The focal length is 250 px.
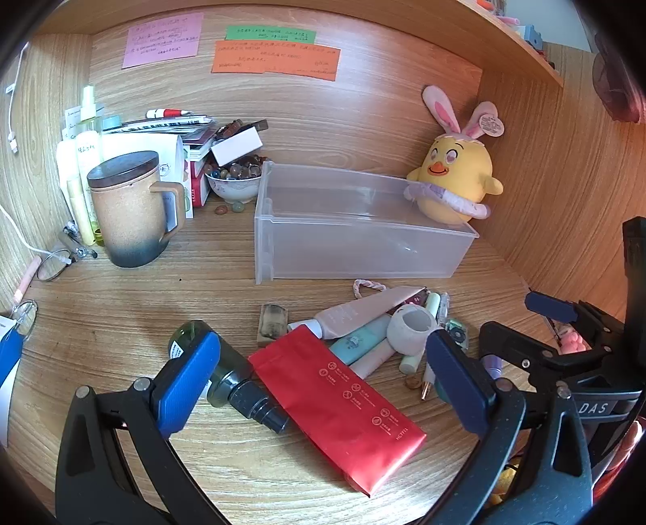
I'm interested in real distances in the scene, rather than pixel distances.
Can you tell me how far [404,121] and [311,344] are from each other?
1.465 ft

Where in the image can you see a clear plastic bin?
(355, 246)

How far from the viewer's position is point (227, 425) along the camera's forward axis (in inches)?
5.25

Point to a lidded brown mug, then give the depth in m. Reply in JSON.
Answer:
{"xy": [129, 210], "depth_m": 0.187}

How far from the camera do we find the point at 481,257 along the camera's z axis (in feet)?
1.205

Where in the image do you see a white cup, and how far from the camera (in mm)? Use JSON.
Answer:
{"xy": [411, 323], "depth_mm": 191}

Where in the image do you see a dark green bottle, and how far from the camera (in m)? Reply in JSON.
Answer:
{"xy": [226, 371], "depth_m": 0.129}

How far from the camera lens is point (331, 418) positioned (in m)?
0.131

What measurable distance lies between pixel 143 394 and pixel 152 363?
0.448 feet

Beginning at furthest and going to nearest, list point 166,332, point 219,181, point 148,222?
point 219,181 > point 148,222 > point 166,332

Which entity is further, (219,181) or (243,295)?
(219,181)

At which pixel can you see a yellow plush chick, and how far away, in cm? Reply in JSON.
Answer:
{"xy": [456, 177], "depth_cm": 35.7}

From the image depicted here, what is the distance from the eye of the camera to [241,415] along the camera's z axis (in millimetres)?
142

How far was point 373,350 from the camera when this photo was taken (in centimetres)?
19.1

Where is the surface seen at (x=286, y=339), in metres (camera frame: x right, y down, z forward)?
(-0.027, 0.058, 0.177)

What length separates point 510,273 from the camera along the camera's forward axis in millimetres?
347

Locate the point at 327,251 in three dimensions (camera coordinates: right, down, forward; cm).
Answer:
(0.4, -1.0, 24.1)

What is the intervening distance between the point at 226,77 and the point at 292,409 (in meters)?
0.451

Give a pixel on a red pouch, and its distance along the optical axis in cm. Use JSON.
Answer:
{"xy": [339, 404], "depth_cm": 14.0}

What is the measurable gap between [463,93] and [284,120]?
0.386 meters

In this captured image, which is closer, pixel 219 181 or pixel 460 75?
pixel 219 181

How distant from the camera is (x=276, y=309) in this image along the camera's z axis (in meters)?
0.213

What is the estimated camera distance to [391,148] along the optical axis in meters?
0.447
